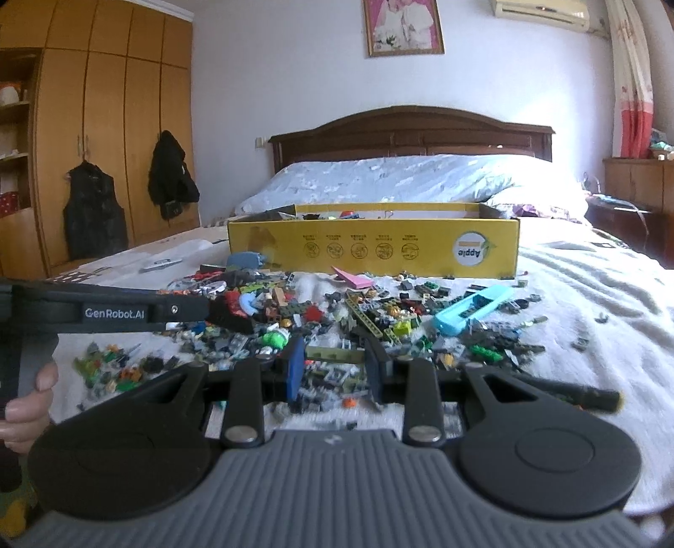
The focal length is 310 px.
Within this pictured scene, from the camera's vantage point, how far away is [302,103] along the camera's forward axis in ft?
7.367

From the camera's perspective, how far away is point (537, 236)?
0.767 meters

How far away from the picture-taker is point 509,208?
1165mm

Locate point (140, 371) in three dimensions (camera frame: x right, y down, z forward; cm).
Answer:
(-19.5, 10.5, 26.0)

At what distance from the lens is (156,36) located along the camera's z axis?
6.299 feet

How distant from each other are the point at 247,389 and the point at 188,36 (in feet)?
11.625

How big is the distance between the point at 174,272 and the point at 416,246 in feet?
1.538

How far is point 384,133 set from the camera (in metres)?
2.085

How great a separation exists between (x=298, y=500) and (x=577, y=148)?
2.552 meters

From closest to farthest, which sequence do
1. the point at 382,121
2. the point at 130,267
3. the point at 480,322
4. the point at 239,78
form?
the point at 480,322
the point at 130,267
the point at 382,121
the point at 239,78

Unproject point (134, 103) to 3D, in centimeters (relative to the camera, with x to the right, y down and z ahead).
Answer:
(-163.5, -134.7, 192.7)

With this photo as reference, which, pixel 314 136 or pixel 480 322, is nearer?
pixel 480 322

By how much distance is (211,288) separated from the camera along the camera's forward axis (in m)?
0.427

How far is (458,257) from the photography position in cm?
46.2

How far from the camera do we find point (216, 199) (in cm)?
275.7

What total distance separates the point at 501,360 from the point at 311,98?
245.1 centimetres

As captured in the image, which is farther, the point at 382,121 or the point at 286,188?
the point at 382,121

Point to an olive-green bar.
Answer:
(332, 354)
